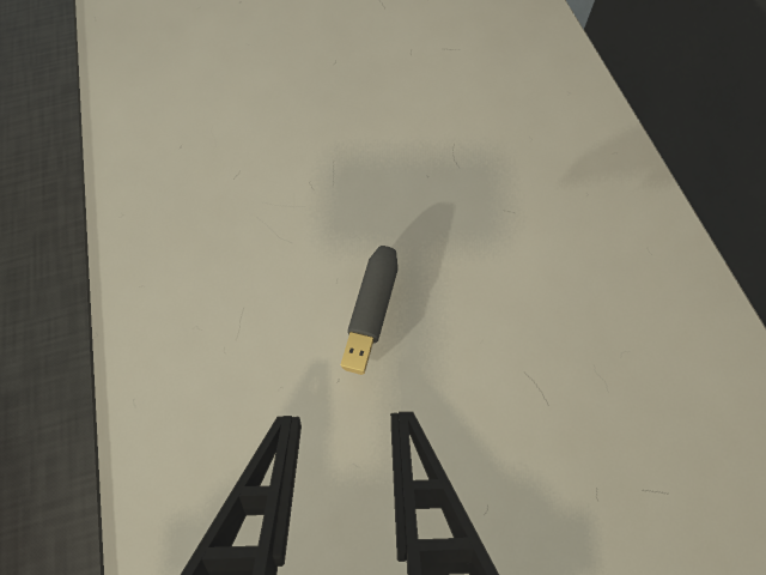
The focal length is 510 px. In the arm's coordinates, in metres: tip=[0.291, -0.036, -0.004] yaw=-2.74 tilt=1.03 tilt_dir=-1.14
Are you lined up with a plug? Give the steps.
Plug: pixel (370, 309)
Going straight down, the gripper lands at: (360, 435)
Offset right in the picture ≈ 0.005 m
Offset up in the picture ≈ 0.040 m
Picture right, in the arm's axes = (cos(yaw), sin(yaw)) = (cos(-2.74), sin(-2.74)) = (-0.920, -0.391)
Picture up, in the arm's axes = (-sin(yaw), cos(yaw)) = (0.391, -0.920)
Move = offset right * picture right + offset up * picture up = 0.005 * (-0.920, -0.391) + 0.040 * (0.391, -0.920) = (0.011, -0.039) m
Goal = tip + move = (0.291, -0.036) + (0.011, -0.039) = (0.302, -0.075) m
Length of the move = sqrt(0.011^2 + (-0.039)^2) = 0.041 m
Lined up (within 0.02 m)? 0.041 >= 0.02, so no
